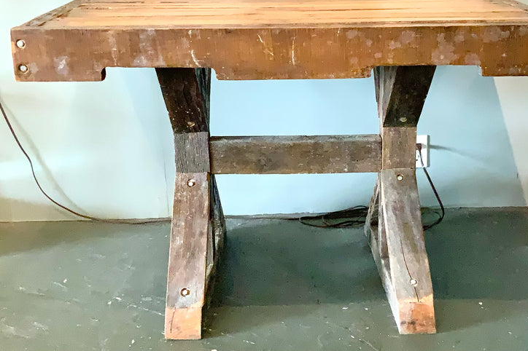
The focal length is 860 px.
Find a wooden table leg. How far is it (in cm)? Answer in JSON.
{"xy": [191, 202], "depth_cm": 220.6}
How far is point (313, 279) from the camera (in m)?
2.385
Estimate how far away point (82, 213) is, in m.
2.767
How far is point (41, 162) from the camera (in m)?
2.698
